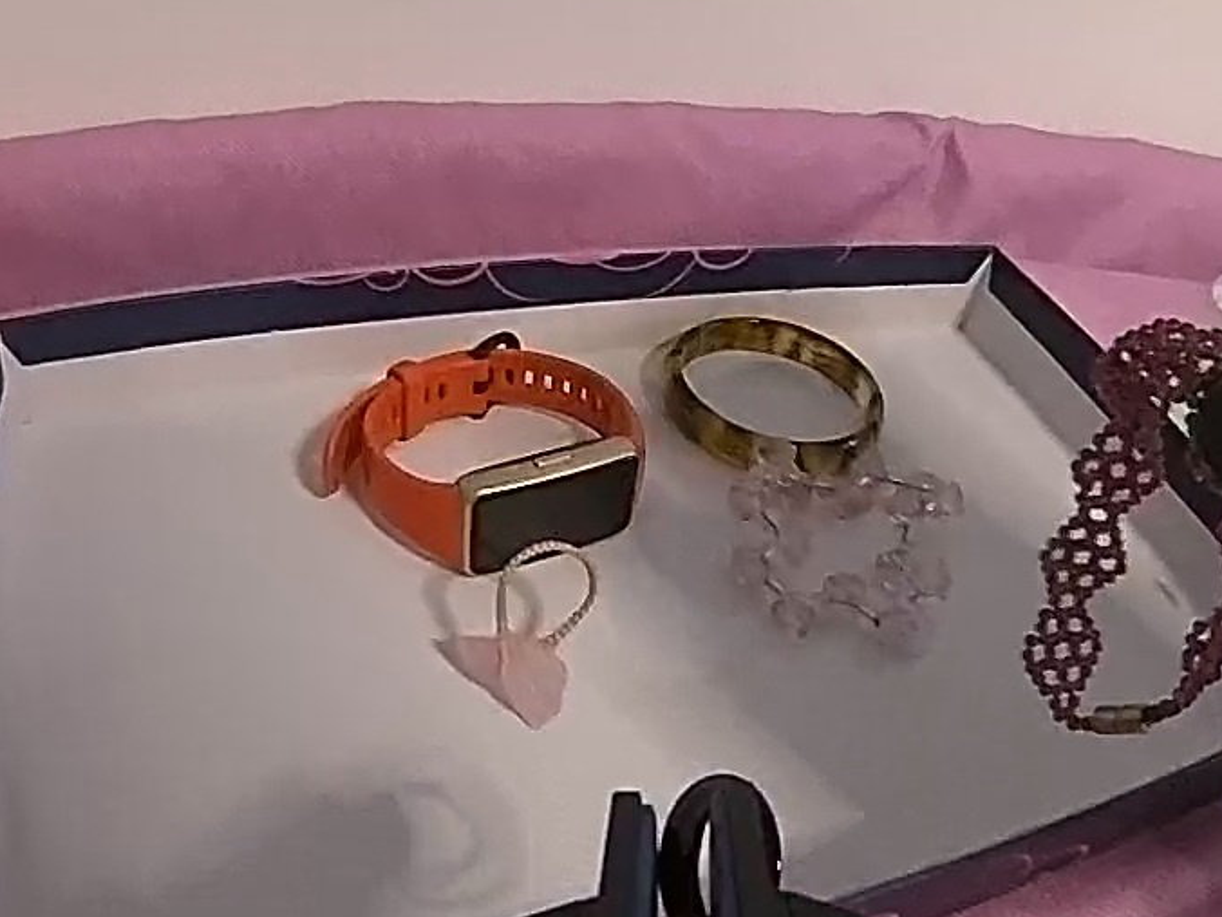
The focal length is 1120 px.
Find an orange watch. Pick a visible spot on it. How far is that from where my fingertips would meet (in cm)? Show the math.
Where the fingertips would meet: at (671, 829), depth ≈ 13.1 cm
Orange watch: at (575, 494), depth ≈ 23.7 cm
Ahead = object depth − fingertip depth = 23.7 − 13.1 = 10.6 cm
Right of the fingertips ≈ -2.1 cm
Down from the fingertips ≈ -4.4 cm
Total distance = √(ahead² + right² + down²) = √(10.6² + (-2.1)² + (-4.4)²) = 11.7 cm
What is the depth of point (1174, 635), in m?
0.27
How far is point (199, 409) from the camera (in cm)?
25.6
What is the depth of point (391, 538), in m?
0.24
